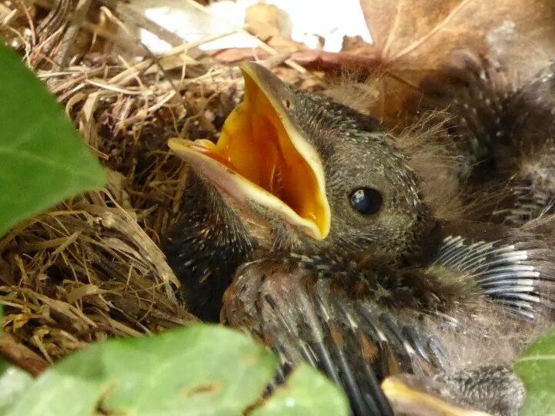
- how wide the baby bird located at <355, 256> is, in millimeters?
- Best guess: 42 millimetres.
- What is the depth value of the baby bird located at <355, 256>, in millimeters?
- The baby bird located at <355, 256> sits about 213 millimetres away.
